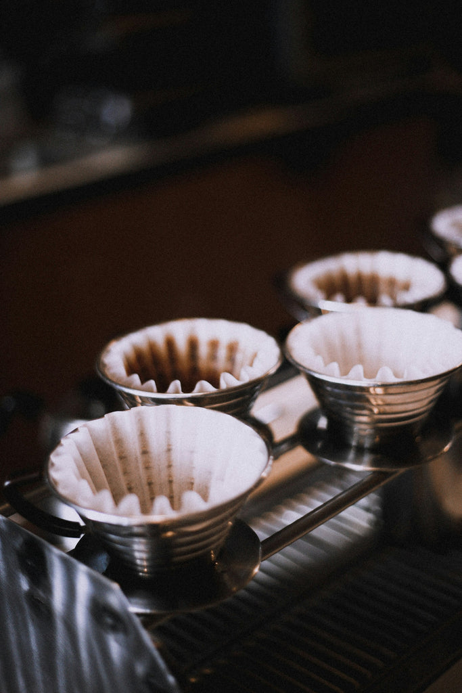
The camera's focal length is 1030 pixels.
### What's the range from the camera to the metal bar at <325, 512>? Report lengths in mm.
549 millimeters.

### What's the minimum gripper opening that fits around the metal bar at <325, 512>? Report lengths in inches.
0.4 inches.

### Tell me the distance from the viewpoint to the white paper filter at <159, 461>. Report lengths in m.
0.546 meters.

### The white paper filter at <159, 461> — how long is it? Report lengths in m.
0.114 meters.

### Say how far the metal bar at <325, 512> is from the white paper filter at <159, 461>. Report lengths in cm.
9.2 centimeters.

